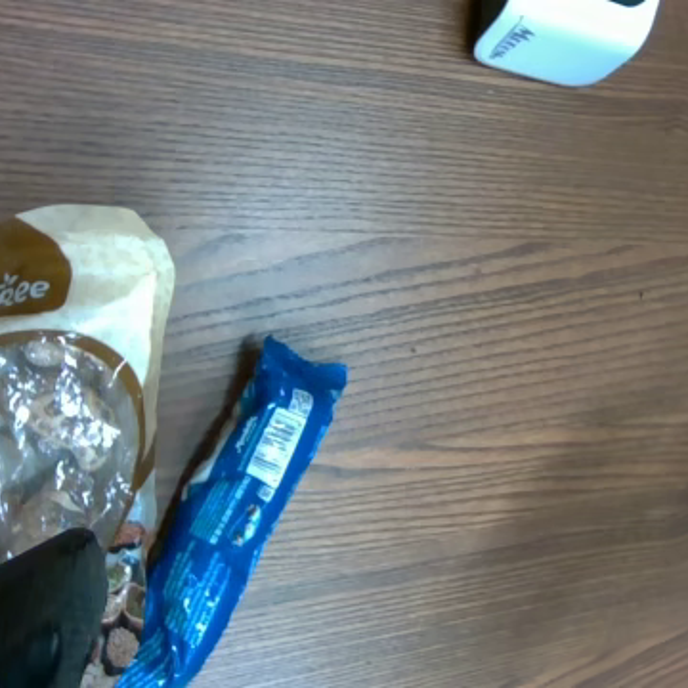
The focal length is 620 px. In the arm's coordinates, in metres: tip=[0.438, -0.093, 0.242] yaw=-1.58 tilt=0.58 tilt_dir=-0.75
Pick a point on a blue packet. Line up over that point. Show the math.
Blue packet: pixel (239, 488)
Spot straight below the gripper: (228, 391)
Gap right in the picture ≈ 0.001 m
Gap up in the picture ≈ -0.042 m
Picture right, in the arm's axes = (cos(yaw), sin(yaw)) = (cos(-1.58), sin(-1.58)) = (-0.009, -1.000)
Picture up, in the arm's axes = (-sin(yaw), cos(yaw)) = (1.000, -0.009)
Move = gap right × picture right + gap up × picture up = 0.001 × (-0.009, -1.000) + (-0.042) × (1.000, -0.009) = (-0.042, -0.001) m
New position = tip + move = (0.438, -0.093) + (-0.042, -0.001) = (0.396, -0.094) m
Distance to move = √((-0.042)² + (-0.001)²) = 0.042 m
Lined up before moving (within 0.02 m)? 0.042 ≥ 0.02, so no
